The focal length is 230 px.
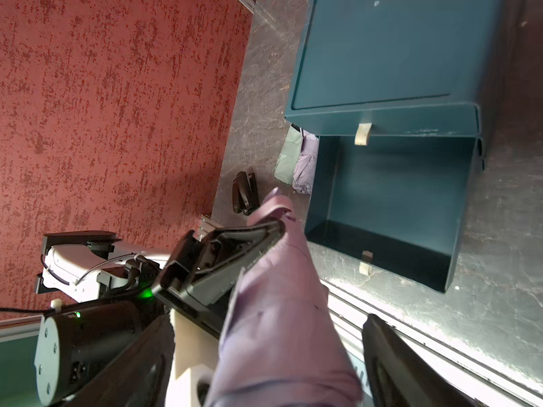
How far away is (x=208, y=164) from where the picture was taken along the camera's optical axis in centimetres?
80.5

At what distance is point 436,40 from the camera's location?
186 millimetres

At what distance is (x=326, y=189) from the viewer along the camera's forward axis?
38.8 cm

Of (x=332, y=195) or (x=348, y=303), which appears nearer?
(x=332, y=195)

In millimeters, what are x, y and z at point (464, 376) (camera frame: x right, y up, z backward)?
(257, -216, -319)

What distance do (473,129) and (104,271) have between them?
1.362 ft

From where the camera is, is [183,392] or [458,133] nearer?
[183,392]

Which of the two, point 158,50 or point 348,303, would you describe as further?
point 158,50

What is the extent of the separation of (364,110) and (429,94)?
0.166 ft

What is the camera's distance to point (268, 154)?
62.3 centimetres

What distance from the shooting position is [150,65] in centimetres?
62.1

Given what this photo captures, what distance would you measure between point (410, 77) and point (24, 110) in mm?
718

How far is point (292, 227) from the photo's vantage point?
17.5cm

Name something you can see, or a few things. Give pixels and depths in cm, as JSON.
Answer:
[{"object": "drawer", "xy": [323, 182], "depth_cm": 37.9}]

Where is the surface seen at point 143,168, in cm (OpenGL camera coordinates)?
(-37.9, 9.8, -65.9)

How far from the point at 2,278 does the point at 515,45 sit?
1030 millimetres

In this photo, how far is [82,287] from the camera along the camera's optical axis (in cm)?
30.5

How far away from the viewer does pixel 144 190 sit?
0.673 m
